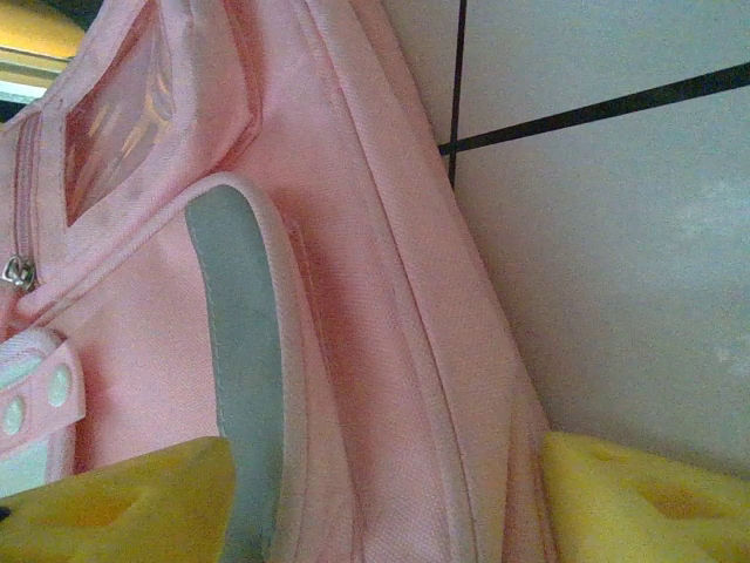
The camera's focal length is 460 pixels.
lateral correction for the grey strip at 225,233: left
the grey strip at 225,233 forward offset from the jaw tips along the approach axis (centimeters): 3.9
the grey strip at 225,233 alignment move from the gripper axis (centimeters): left: 3.9; up: 3.3
